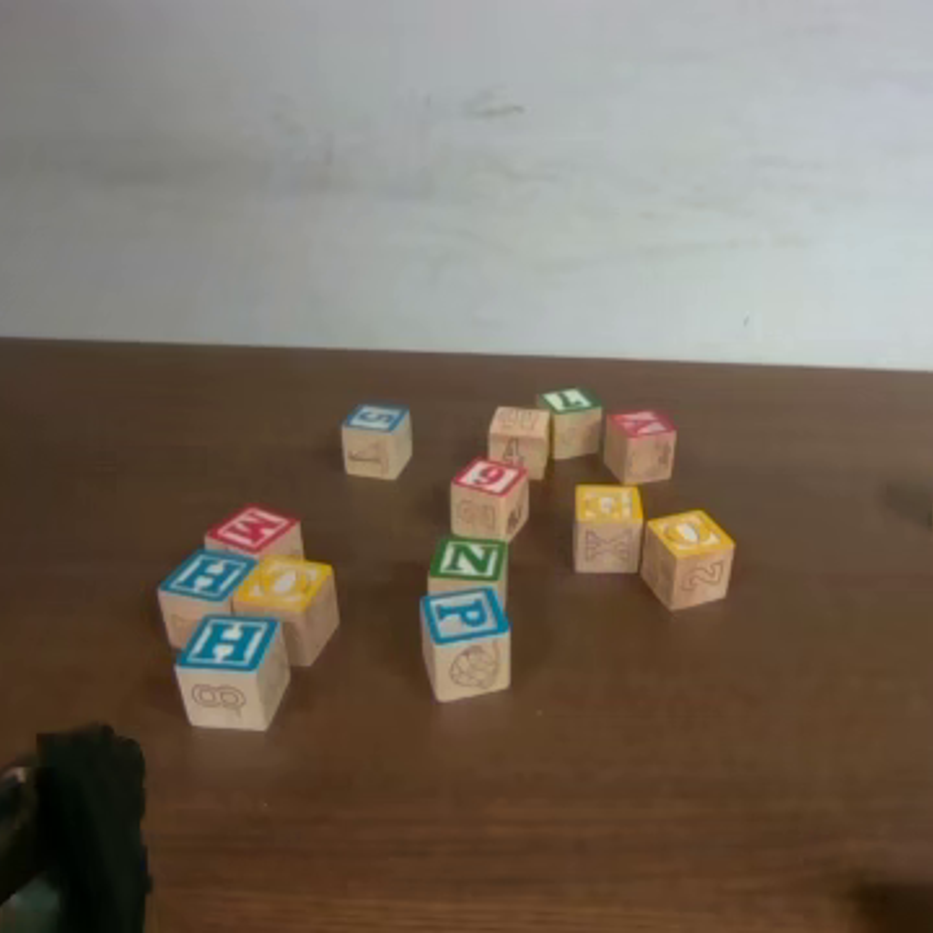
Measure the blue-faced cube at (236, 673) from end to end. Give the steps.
Actual size ≈ 4.0 cm
Opposite edges: (177, 673), (288, 673)
Size in pixels = 288 − 177 = 111 px
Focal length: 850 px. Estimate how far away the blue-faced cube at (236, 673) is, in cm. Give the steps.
Depth = focal length × actual size / size in pixels = 850 × 4.0 / 111 = 30.6 cm
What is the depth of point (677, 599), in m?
0.378
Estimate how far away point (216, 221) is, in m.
0.578
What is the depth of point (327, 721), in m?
0.318
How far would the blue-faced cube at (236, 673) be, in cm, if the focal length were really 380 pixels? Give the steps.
Depth = focal length × actual size / size in pixels = 380 × 4.0 / 111 = 13.7 cm
